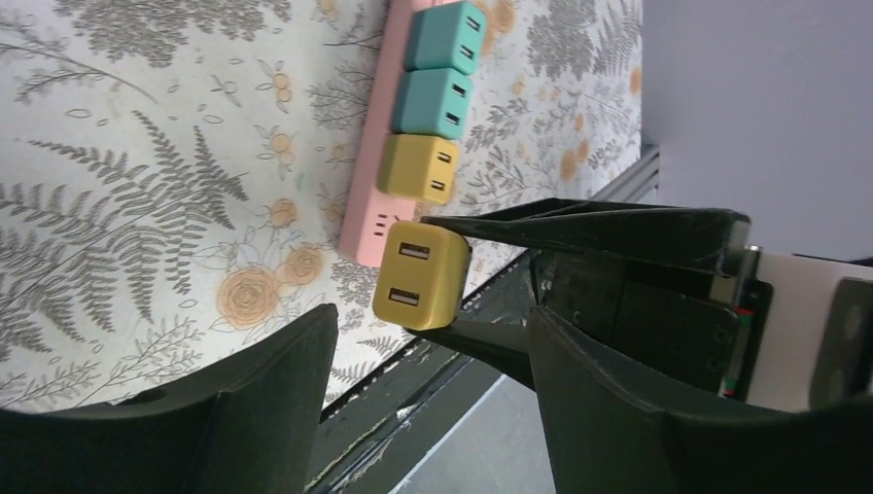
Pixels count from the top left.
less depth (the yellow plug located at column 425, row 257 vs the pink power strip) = The yellow plug
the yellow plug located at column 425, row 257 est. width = 3.5 cm
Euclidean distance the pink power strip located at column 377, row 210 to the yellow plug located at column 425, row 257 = 14.5 cm
